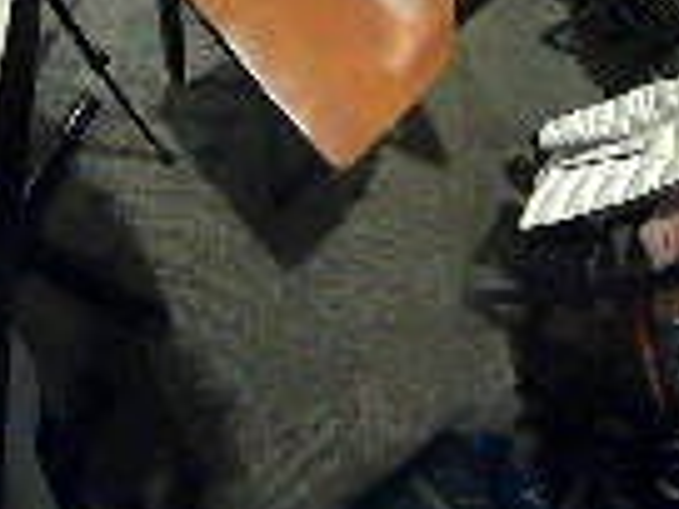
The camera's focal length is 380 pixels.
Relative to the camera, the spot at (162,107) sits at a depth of 31.2 inches.
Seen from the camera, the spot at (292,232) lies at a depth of 35.1 inches.
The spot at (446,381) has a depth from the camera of 40.1 inches.
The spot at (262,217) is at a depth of 34.3 inches.
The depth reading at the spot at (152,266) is 31.8 inches.
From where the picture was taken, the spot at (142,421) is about 31.9 inches away.
